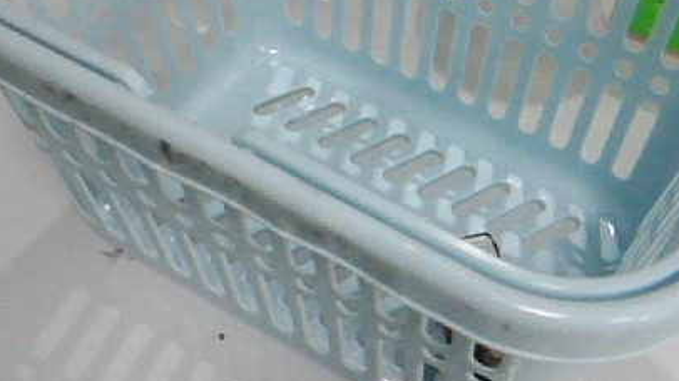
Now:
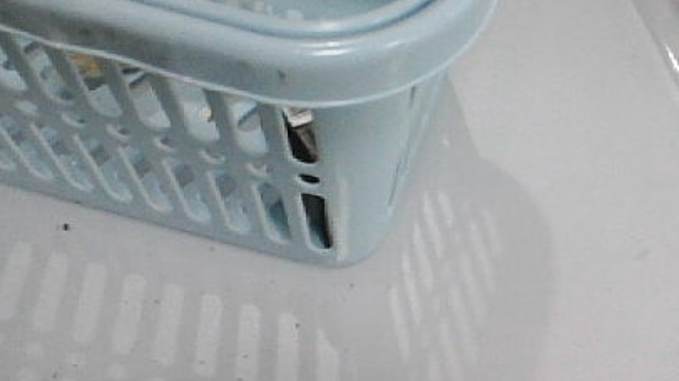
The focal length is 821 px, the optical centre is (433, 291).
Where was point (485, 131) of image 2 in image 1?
hidden
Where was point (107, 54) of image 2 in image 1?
[331, 256]
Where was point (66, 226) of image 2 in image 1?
[221, 336]
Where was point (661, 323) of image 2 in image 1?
out of view
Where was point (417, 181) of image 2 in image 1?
[574, 365]
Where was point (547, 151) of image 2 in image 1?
out of view
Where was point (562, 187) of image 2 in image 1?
out of view
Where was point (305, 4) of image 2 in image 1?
[497, 155]
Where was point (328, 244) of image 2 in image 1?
out of view
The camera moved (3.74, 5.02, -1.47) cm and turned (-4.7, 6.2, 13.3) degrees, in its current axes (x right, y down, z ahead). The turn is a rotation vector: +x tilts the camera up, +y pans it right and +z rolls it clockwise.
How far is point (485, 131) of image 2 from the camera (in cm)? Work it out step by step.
Match in image 1: hidden, so can't triangulate
Estimated depth ≈ 45.4 cm
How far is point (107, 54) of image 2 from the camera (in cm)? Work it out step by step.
Match in image 1: (331, 256)
Lens distortion: small
Without the rotation = (331, 256) rotated by (4.7, -6.2, -13.3) degrees = (226, 223)
Disparity in y = 223 − 54 = 169 px
Pixels from centre = 223 − 291 = -68 px
Depth = (focal length × move down − pixels from centre × move ahead) / disparity = (821 × 5.02 − (-68) × (-1.47)) / 169 = (4121.42 − 99.96) / 169 = 4021.46 / 169 = 23.8 cm
